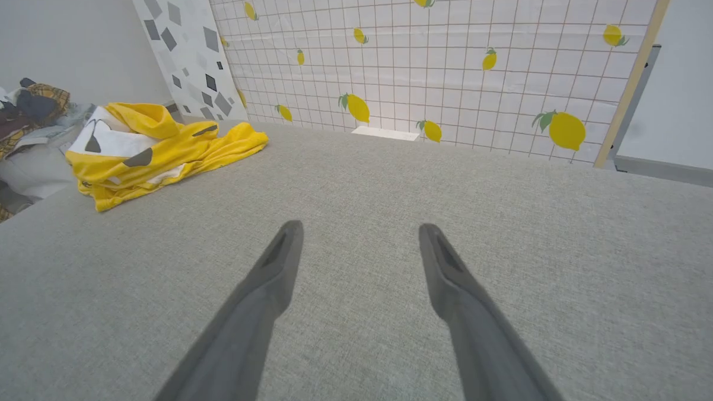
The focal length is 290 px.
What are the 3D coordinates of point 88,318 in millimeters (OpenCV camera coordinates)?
(-197, 87, 203)

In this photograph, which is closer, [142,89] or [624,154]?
[624,154]

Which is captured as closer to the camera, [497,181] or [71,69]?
[497,181]

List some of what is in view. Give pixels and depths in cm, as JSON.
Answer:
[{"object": "garment", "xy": [149, 148], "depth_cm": 32.0}]

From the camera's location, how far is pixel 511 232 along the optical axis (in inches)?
8.90

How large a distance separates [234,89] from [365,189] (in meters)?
1.163

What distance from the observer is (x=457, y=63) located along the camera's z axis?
29.67 inches

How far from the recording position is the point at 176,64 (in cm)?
131.5

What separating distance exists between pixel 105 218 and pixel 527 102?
0.854 metres

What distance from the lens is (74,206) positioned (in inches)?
13.34

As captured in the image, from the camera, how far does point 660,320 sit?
0.524 feet

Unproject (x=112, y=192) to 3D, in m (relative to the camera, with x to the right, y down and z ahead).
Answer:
(-0.276, -0.009, 0.318)

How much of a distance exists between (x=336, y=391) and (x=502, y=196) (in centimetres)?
21.1

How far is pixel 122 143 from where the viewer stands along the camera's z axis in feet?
0.996

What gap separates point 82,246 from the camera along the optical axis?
0.269 metres

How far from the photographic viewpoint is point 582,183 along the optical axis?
277mm

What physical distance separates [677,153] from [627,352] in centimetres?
97.0
